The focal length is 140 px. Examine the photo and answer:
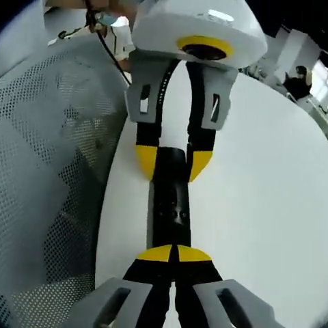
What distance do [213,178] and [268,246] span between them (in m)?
0.135

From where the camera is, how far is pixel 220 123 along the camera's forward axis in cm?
13.0

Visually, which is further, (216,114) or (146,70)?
(216,114)

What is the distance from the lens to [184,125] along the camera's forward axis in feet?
0.769

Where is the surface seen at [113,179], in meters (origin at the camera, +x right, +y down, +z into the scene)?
(-0.061, 0.018, 0.167)

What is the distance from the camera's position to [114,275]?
10.8 centimetres

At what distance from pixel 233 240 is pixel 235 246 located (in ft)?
0.033

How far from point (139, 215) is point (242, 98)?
1.339 ft

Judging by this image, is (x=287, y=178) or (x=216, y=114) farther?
(x=287, y=178)

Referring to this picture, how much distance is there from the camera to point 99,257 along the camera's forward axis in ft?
0.381

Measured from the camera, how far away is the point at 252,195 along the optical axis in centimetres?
17.9

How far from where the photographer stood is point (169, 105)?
262mm

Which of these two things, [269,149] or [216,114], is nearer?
[216,114]

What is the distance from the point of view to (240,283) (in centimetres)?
11.1

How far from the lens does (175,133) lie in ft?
0.722

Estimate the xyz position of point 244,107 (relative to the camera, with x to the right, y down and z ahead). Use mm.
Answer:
(208, -153, 317)

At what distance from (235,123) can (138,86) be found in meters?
0.230
